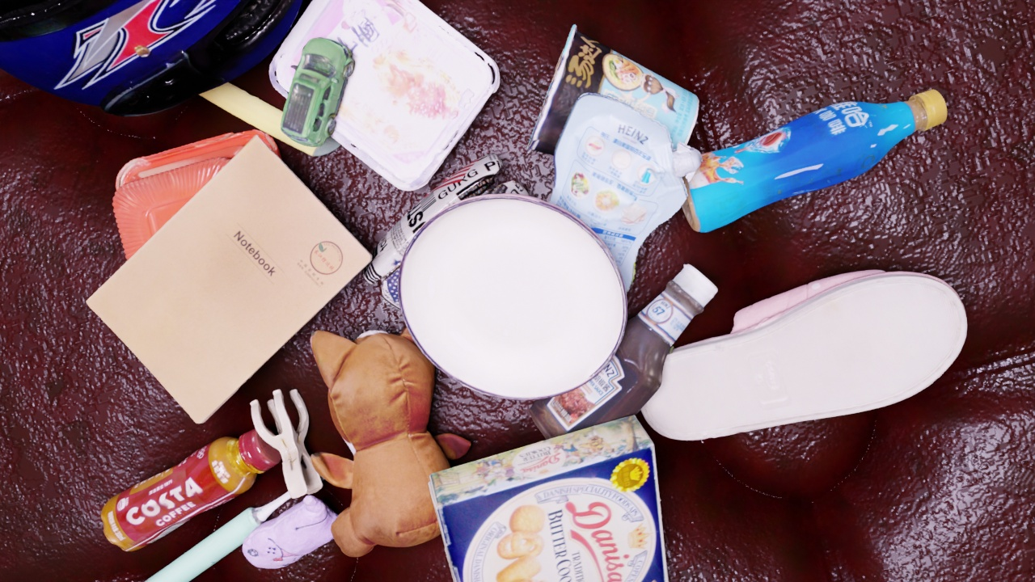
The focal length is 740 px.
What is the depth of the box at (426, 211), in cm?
66.7
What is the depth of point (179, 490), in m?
0.680
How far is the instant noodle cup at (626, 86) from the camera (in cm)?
62.3
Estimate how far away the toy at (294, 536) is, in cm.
70.7
